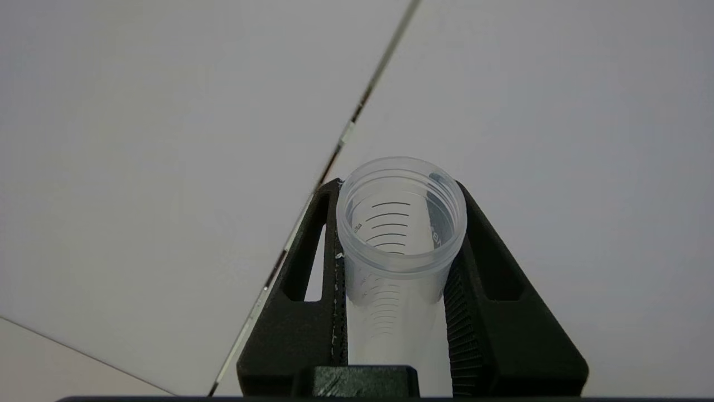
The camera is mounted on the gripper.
Depth comparison of point x=579, y=267 and point x=146, y=365: the farther is point x=146, y=365.
Point x=580, y=110 and point x=20, y=261 are 18 inches apart.
Of point x=162, y=189 and point x=374, y=35, the more remote from the camera is point x=162, y=189.
Of the pair point x=620, y=176 and point x=20, y=261, the one farther out is point x=20, y=261.
The depth at point x=580, y=110 is 10 inches.
